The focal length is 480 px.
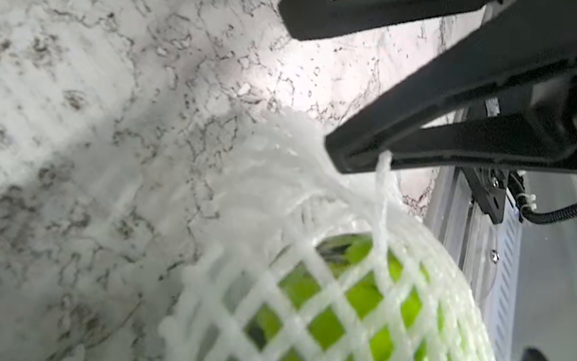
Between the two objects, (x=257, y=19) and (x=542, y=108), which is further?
(x=257, y=19)

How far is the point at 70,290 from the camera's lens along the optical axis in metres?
0.131

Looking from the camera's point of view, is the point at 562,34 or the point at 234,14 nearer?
the point at 562,34

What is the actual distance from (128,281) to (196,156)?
0.040m

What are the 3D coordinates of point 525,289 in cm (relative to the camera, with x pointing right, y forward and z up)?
(20.0, 39.2, -8.6)

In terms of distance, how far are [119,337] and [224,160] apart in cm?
5.8

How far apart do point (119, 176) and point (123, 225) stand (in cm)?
1.2

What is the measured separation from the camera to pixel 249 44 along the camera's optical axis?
190mm

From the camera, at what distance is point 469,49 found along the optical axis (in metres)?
0.101

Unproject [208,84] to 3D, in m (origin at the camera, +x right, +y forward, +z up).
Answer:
(-0.026, 0.172, 0.032)

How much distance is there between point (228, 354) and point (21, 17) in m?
0.093

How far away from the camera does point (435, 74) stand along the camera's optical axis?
0.347 feet

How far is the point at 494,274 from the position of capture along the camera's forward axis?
0.343 m

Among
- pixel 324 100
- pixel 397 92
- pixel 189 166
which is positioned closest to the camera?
pixel 397 92

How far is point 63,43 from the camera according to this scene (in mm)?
136

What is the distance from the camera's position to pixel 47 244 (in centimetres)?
12.8

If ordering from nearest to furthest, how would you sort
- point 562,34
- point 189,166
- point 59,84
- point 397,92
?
point 562,34, point 397,92, point 59,84, point 189,166

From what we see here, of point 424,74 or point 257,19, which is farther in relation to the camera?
point 257,19

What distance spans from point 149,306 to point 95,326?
1.5 cm

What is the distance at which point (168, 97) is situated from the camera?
0.520 feet

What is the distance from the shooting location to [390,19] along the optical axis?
16.0 centimetres

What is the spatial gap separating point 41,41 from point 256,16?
0.276 feet

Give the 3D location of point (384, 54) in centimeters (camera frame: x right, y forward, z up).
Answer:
(5.8, 27.8, 7.1)
